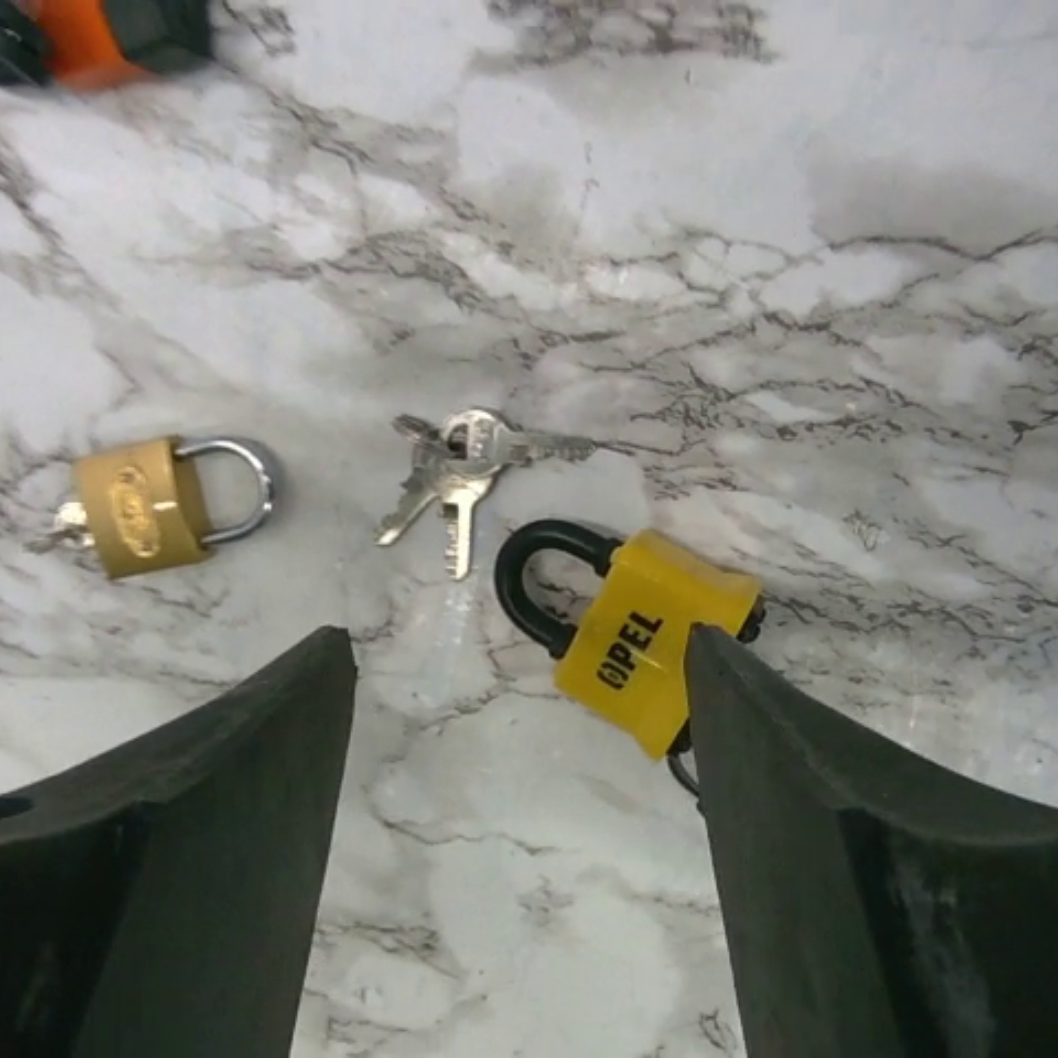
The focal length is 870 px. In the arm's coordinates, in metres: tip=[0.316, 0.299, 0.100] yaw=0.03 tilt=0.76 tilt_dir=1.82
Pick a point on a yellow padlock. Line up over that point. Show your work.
Yellow padlock: at (657, 635)
Where the gripper would land: (591, 572)
Error right in the image ≈ 0.019 m
Error up in the image ≈ -0.013 m
Image right, in the arm's axes = (cos(yaw), sin(yaw)) = (cos(0.03), sin(0.03)) = (1.000, 0.030)
Image up, in the arm's axes = (-sin(yaw), cos(yaw)) = (-0.030, 1.000)
Move = error right · image right + error up · image up = 0.019 · (1.000, 0.030) + (-0.013) · (-0.030, 1.000) = (0.019, -0.012) m
Target = tip + move = (0.316, 0.299) + (0.019, -0.012) = (0.335, 0.287) m
Distance to move = √(0.019² + (-0.012)²) = 0.022 m
Lined up before moving (within 0.02 m)? 0.022 ≥ 0.02, so no
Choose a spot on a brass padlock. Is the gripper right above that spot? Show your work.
Brass padlock: at (155, 503)
Where the gripper would land: (591, 572)
Error right in the image ≈ -0.123 m
Error up in the image ≈ 0.017 m
Image right, in the arm's axes = (cos(yaw), sin(yaw)) = (cos(0.03), sin(0.03)) = (1.000, 0.030)
Image up, in the arm's axes = (-sin(yaw), cos(yaw)) = (-0.030, 1.000)
Move = error right · image right + error up · image up = -0.123 · (1.000, 0.030) + 0.017 · (-0.030, 1.000) = (-0.124, 0.013) m
Target = tip + move = (0.316, 0.299) + (-0.124, 0.013) = (0.192, 0.312) m
Distance to move = √((-0.124)² + 0.013²) = 0.125 m
Lined up (within 0.02 m)? 0.125 ≥ 0.02, so no
